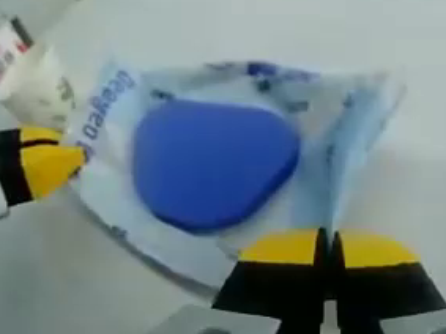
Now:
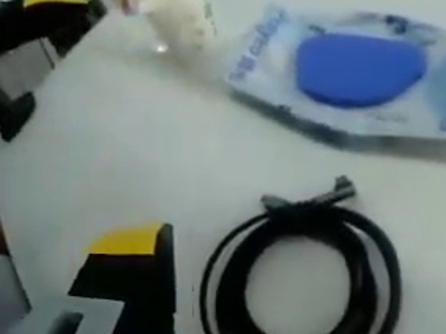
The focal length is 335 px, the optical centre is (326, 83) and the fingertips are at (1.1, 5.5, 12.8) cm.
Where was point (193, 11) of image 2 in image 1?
[45, 93]
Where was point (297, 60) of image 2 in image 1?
[134, 150]
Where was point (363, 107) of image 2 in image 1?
[215, 232]
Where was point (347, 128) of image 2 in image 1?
[193, 272]
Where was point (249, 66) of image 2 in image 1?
[86, 157]
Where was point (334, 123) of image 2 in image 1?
[177, 263]
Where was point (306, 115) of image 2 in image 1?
[144, 247]
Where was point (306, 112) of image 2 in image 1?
[145, 240]
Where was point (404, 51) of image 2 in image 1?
[267, 125]
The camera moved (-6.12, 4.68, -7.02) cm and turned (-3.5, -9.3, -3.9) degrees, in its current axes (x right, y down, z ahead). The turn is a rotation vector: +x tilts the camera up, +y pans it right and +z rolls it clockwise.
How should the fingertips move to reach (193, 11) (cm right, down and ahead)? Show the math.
Match in image 1: (45, 93)
Lens distortion: too large to triangulate
Estimated depth ≈ 29.9 cm
Right of the camera ≈ -12.9 cm
Down from the camera ≈ -6.9 cm
From the fingertips = (right, down, depth) - fingertips = (-12.9, -6.9, 29.9) - (1.1, 5.5, 12.8) = (-14.0, -12.4, 17.1) cm
Would closing now pinch that exact spot? no
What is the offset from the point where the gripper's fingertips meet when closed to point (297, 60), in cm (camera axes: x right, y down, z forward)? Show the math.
Match in image 1: (134, 150)
Lens distortion: too large to triangulate
Estimated depth ≈ 28.0 cm
Right of the camera = (x - centre x) * depth / focal length = (297 - 326) * 28.0 / 335 = -2.4 cm
Down from the camera = (y - centre y) * depth / focal length = (60 - 83) * 28.0 / 335 = -1.9 cm
From the fingertips = (right, down, depth) - fingertips = (-2.4, -1.9, 28.0) - (1.1, 5.5, 12.8) = (-3.5, -7.4, 15.2) cm
Would closing now pinch that exact spot? no
